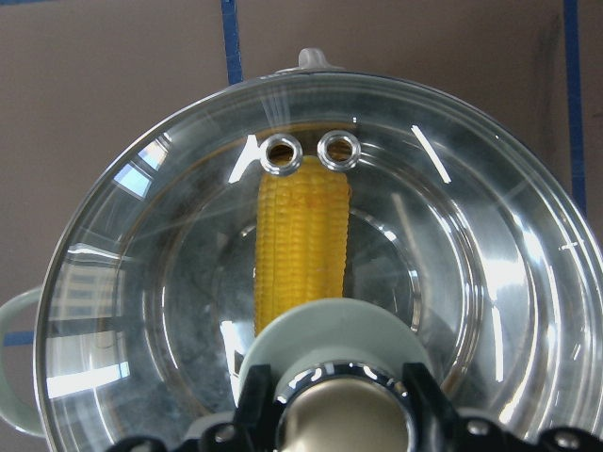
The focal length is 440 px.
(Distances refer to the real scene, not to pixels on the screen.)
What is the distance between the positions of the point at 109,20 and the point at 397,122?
0.738 ft

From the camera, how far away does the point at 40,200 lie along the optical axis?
306 millimetres

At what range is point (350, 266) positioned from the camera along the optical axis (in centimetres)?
29.0

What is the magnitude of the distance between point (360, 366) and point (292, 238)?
9.6cm

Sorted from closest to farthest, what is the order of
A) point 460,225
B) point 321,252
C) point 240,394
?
point 240,394 → point 321,252 → point 460,225

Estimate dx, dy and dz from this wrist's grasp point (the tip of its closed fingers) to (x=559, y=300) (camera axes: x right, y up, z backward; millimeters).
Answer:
(103, 25, -36)

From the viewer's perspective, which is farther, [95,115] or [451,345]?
[95,115]

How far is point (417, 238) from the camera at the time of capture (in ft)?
0.897

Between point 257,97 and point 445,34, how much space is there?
18.9 cm

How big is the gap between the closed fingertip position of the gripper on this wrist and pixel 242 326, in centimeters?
12.9

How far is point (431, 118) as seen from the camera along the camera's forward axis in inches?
7.29

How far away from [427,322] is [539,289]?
87 millimetres

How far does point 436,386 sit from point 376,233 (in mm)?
157

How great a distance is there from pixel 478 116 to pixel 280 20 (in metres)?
0.179

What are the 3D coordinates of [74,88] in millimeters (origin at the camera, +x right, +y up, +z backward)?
(-160, 93, -300)

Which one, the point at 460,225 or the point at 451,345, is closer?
the point at 460,225

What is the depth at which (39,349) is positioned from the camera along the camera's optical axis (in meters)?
0.177

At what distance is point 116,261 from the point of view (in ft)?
0.651

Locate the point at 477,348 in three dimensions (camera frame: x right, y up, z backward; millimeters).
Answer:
(97, -72, -249)

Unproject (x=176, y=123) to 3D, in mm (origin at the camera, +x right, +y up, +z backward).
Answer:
(-53, 40, -175)

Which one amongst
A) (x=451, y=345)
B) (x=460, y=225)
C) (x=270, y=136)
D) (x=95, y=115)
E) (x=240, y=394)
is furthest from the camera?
(x=95, y=115)

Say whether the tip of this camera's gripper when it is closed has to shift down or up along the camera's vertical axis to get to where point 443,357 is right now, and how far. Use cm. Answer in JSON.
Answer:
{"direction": "down", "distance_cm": 2.2}

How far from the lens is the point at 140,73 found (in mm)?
300

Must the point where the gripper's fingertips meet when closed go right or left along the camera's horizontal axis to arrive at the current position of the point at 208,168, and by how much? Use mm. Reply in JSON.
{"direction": "left", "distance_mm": 57}

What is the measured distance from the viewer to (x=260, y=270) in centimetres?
23.2

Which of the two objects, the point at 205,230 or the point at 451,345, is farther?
the point at 451,345

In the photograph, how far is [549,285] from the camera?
198 millimetres
